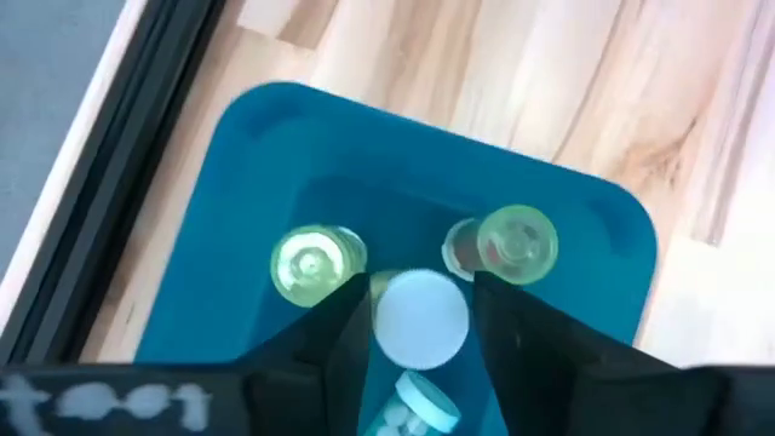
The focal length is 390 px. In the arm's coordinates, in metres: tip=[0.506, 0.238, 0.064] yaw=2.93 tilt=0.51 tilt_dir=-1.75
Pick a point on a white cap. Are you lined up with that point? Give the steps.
White cap: at (420, 316)
Going straight down, the gripper lands at: (426, 291)
Gap right in the picture ≈ -0.003 m
Gap up in the picture ≈ -0.007 m
Picture right, in the arm's axes = (cos(yaw), sin(yaw)) = (cos(2.93), sin(2.93)) = (-0.978, 0.210)
Picture up, in the arm's axes = (-sin(yaw), cos(yaw)) = (-0.210, -0.978)
Move = gap right × picture right + gap up × picture up = -0.003 × (-0.978, 0.210) + (-0.007) × (-0.210, -0.978) = (0.004, 0.006) m
Goal = tip + move = (0.506, 0.238) + (0.004, 0.006) = (0.510, 0.244) m
Length of the move = √(0.004² + 0.006²) = 0.007 m
Lined up (within 0.02 m)? 0.007 < 0.02, so yes
